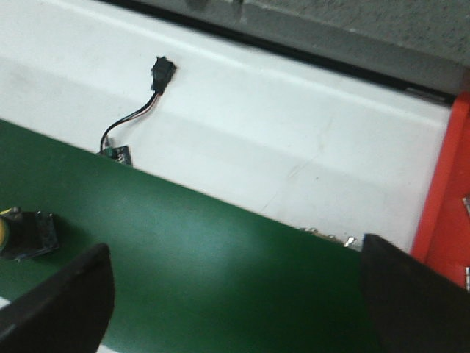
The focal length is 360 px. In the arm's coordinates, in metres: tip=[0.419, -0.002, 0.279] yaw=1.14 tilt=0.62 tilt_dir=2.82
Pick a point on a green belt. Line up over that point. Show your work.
Green belt: pixel (220, 258)
Going straight down, the gripper lands at: (258, 263)
Gap right in the picture ≈ -0.032 m
Gap up in the picture ≈ 0.004 m
Picture right, in the arm's axes = (cos(yaw), sin(yaw)) = (cos(1.14), sin(1.14)) = (0.418, 0.909)
Picture up, in the arm's axes = (-sin(yaw), cos(yaw)) = (-0.909, 0.418)
Move = gap right × picture right + gap up × picture up = -0.032 × (0.418, 0.909) + 0.004 × (-0.909, 0.418) = (-0.017, -0.027) m
New position = tip + move = (0.419, -0.002) + (-0.017, -0.027) = (0.402, -0.029) m
Length of the move = √((-0.017)² + (-0.027)²) = 0.032 m
Lined up before moving (within 0.02 m)? 0.032 ≥ 0.02, so no
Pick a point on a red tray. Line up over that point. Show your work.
Red tray: pixel (448, 191)
Going straight down, the gripper lands at: (258, 263)
Gap right in the picture ≈ 0.182 m
Gap up in the picture ≈ 0.064 m
Picture right, in the arm's axes = (cos(yaw), sin(yaw)) = (cos(1.14), sin(1.14)) = (0.418, 0.909)
Picture up, in the arm's axes = (-sin(yaw), cos(yaw)) = (-0.909, 0.418)
Move = gap right × picture right + gap up × picture up = 0.182 × (0.418, 0.909) + 0.064 × (-0.909, 0.418) = (0.018, 0.192) m
New position = tip + move = (0.419, -0.002) + (0.018, 0.192) = (0.437, 0.190) m
Length of the move = √(0.018² + 0.192²) = 0.193 m
Lined up before moving (within 0.02 m)? 0.193 ≥ 0.02, so no
